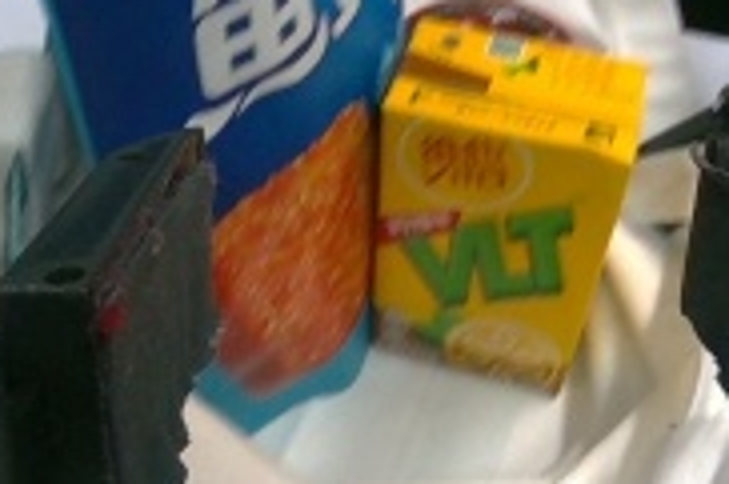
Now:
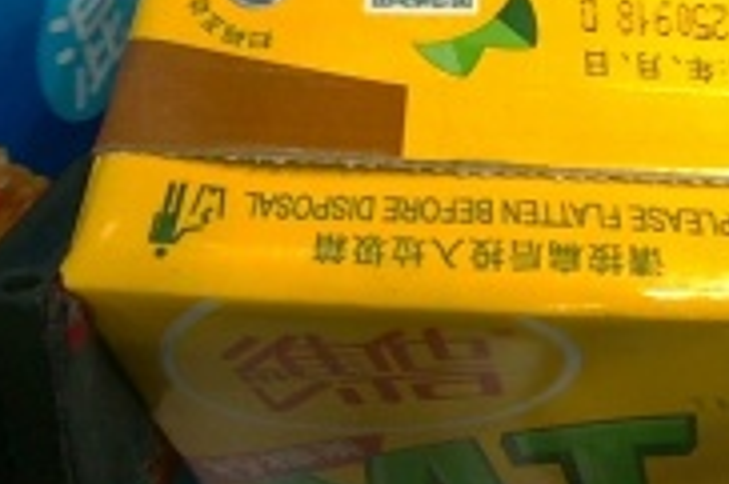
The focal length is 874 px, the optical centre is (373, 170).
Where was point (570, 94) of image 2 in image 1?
[555, 91]
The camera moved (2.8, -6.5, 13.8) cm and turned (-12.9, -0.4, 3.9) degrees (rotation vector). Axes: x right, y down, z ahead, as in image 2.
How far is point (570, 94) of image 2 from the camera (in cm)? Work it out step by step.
In image 1: (555, 91)
Lens distortion: small
Corrected for the turn = (555, 91) rotated by (12.9, 0.4, -3.9) degrees = (557, -129)
Parallax in y = -129 - 94 = -223 px
Pixels from centre = -129 - 170 = -299 px
Depth = (focal length * move down - pixels from centre * move ahead) / parallax = (874 * (-6.5) - (-299) * 13.8) / (-223) = (-5681 - (-4126.2)) / (-223) = -1554.8 / (-223) = 7.0 cm
